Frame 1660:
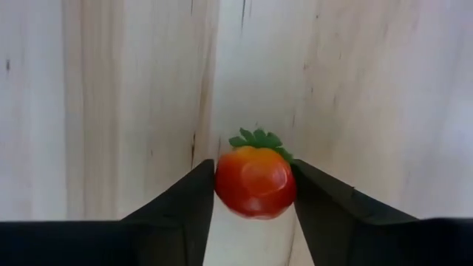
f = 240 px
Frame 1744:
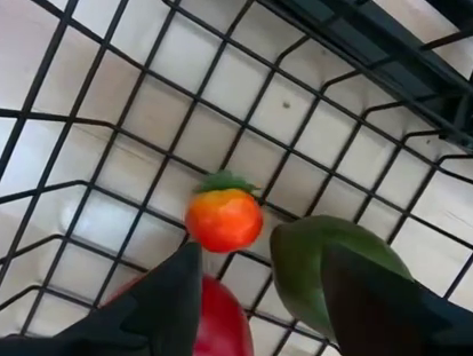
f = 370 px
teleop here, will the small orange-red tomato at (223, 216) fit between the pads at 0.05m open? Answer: Yep
